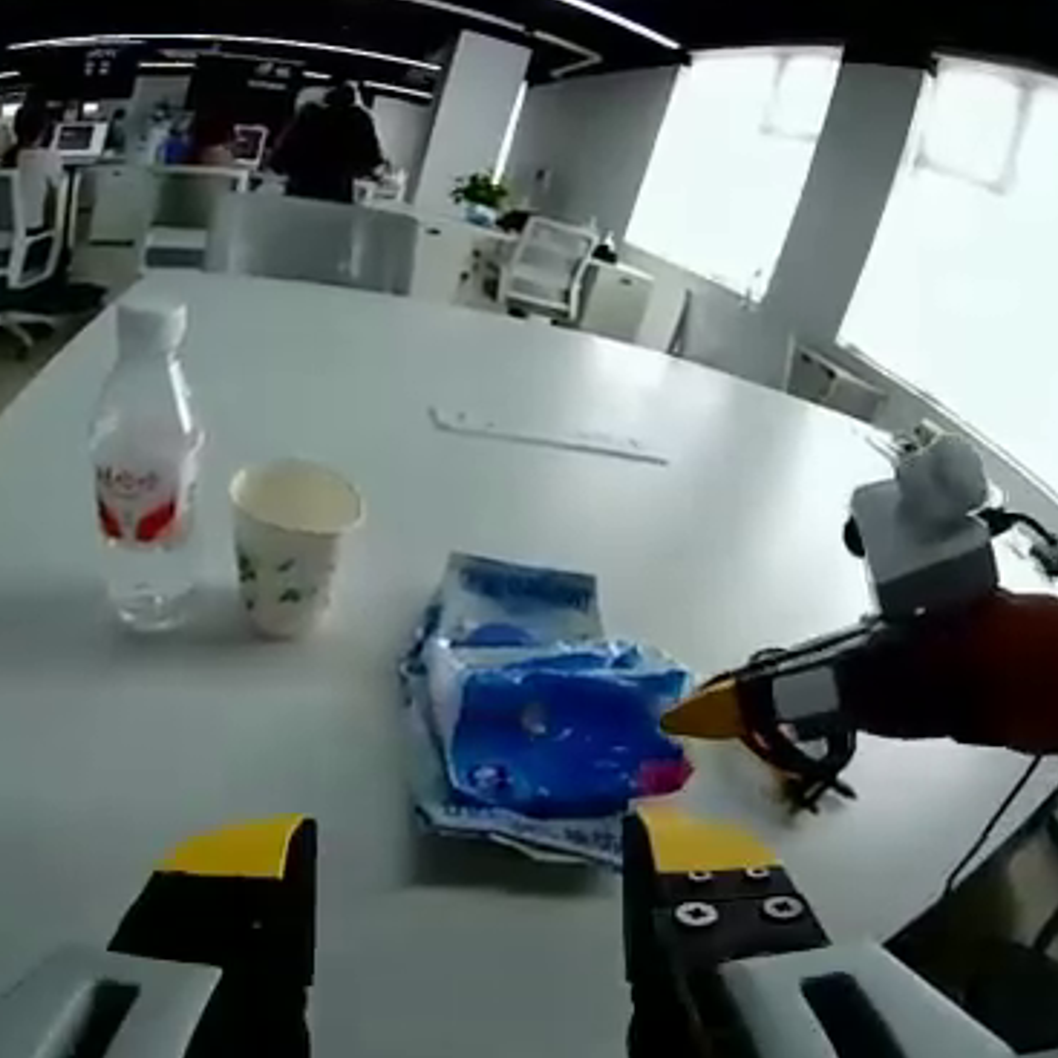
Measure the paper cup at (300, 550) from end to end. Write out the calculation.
Actual span ~ 9.5 cm
Endpoints: (291, 460), (309, 630)
Span in pixels = sqrt((309 - 291)**2 + (630 - 460)**2) = 171 px
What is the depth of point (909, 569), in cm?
21.2
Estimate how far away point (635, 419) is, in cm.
82.1
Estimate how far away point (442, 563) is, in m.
0.43
